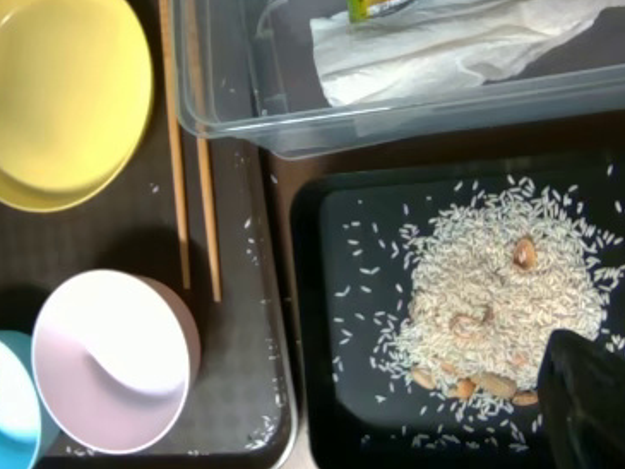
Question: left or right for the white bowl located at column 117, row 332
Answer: Left

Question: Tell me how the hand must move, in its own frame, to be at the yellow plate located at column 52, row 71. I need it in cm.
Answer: 16.6 centimetres to the left, 3.7 centimetres down and 36.1 centimetres forward

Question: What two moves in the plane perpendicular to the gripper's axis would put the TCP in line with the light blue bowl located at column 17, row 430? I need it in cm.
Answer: 19.2 centimetres to the left and 29.5 centimetres down

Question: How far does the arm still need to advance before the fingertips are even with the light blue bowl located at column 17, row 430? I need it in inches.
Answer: ~9.4 inches

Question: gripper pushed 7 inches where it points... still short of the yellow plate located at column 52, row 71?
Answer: Yes

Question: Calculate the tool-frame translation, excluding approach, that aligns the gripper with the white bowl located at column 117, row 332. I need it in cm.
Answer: 10.0 centimetres to the left and 19.0 centimetres down

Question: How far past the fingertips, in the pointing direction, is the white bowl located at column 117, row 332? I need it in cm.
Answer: ~23.3 centimetres

